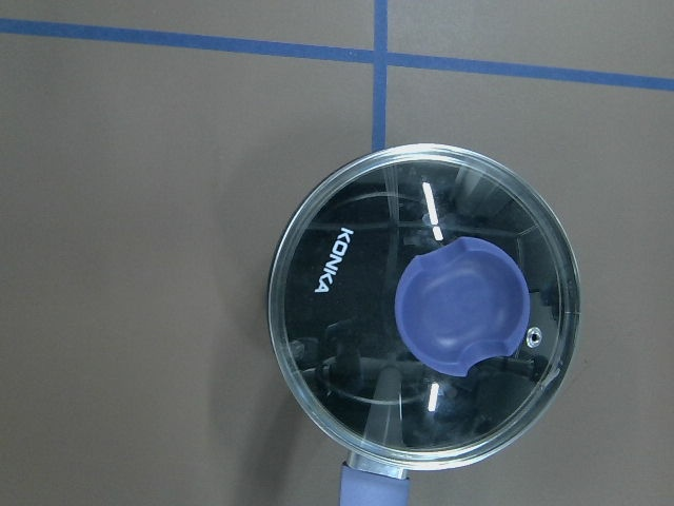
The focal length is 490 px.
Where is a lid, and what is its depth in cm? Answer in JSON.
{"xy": [424, 311], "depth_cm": 22.1}
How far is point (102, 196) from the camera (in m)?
0.33
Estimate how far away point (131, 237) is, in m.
0.33
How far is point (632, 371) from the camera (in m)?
0.38
